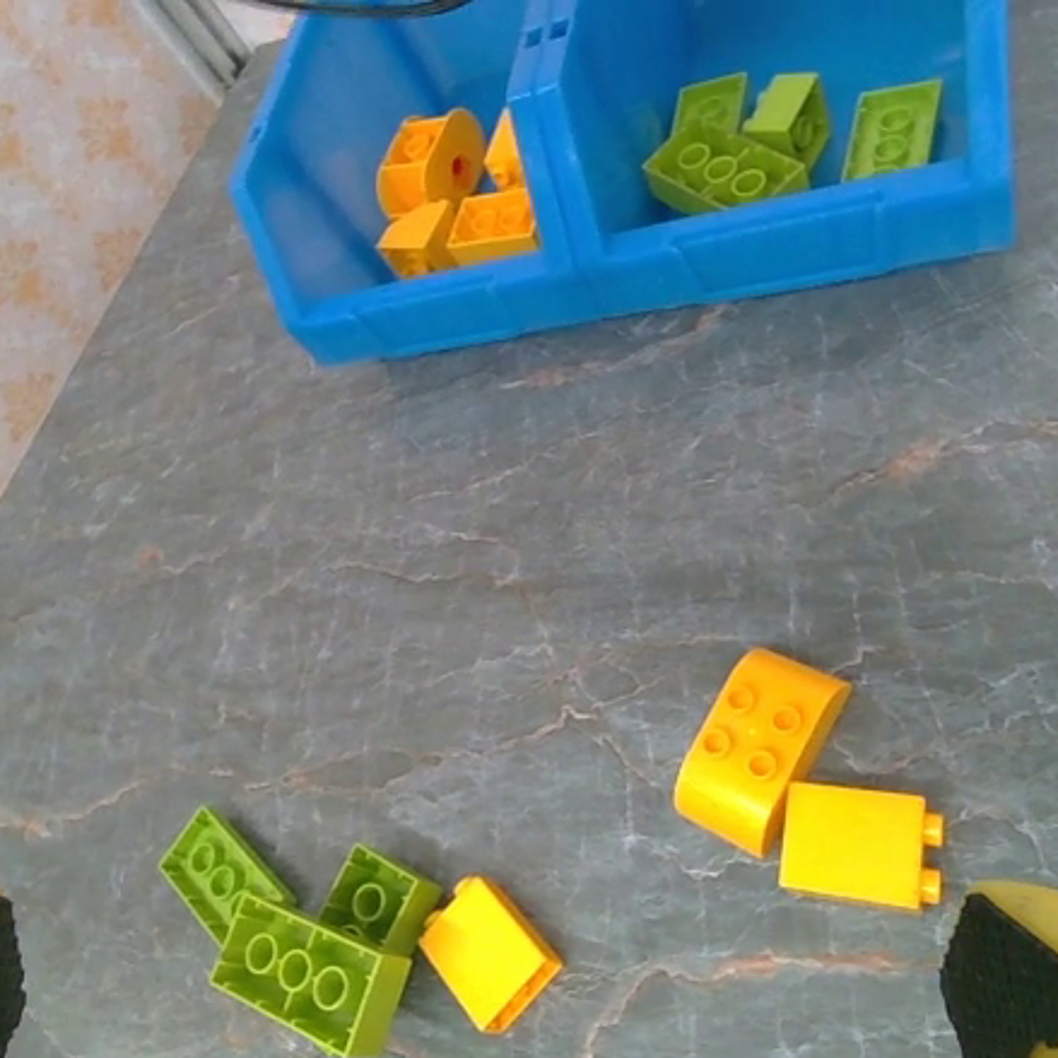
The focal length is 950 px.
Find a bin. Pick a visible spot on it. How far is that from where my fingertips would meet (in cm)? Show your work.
Where the fingertips would meet: at (481, 924), depth ~ 9.3 cm
Bin: at (663, 256), depth ~ 36.1 cm
Forward = object depth - fingertip depth = 36.1 - 9.3 = 26.8 cm
Right of the fingertips ~ 7.1 cm
Down from the fingertips ~ -15.6 cm
Total distance = sqrt(forward**2 + right**2 + down**2) = sqrt(26.8**2 + 7.1**2 + (-15.6)**2) = 31.8 cm
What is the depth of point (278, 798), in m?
0.397
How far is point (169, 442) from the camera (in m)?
0.550
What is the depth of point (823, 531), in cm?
33.6
